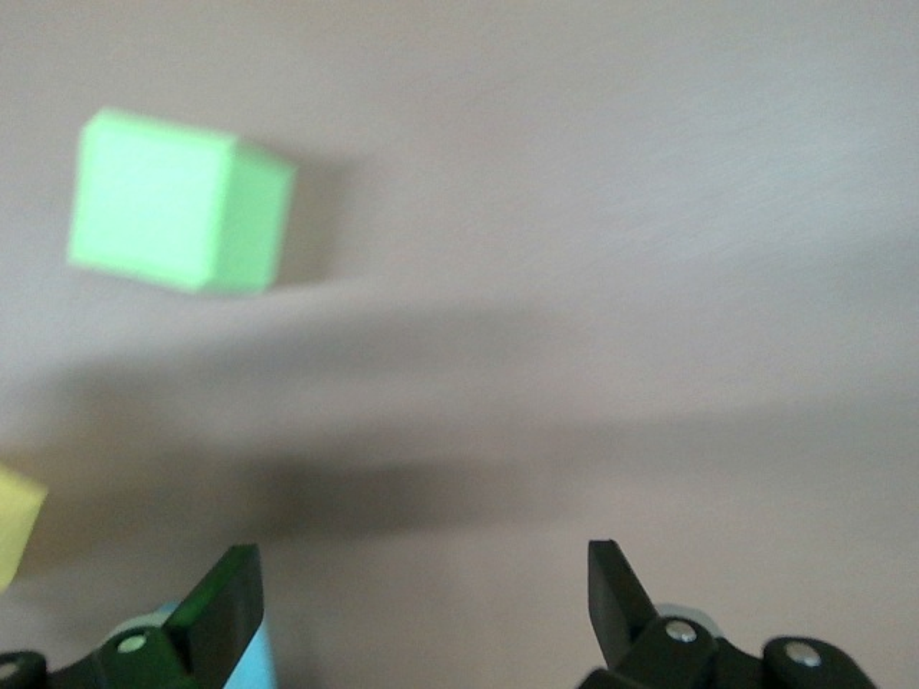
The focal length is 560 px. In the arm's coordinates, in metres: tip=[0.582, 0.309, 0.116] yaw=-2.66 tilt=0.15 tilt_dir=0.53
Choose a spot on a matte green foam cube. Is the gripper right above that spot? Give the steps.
Matte green foam cube: at (180, 207)
Going straight down, the gripper lands at: (474, 436)
Gap right in the picture: about -0.111 m
Gap up in the picture: about 0.110 m
Picture right, in the arm's axes = (cos(yaw), sin(yaw)) = (cos(-2.66), sin(-2.66)) = (-0.886, -0.463)
Picture up, in the arm's axes = (-sin(yaw), cos(yaw)) = (0.463, -0.886)
Move = gap right * picture right + gap up * picture up = -0.111 * (-0.886, -0.463) + 0.110 * (0.463, -0.886) = (0.149, -0.046) m
New position = tip + move = (0.582, 0.309) + (0.149, -0.046) = (0.731, 0.263) m
Length of the move = sqrt(0.149^2 + (-0.046)^2) = 0.156 m
Lined up (within 0.02 m)? 0.156 >= 0.02, so no
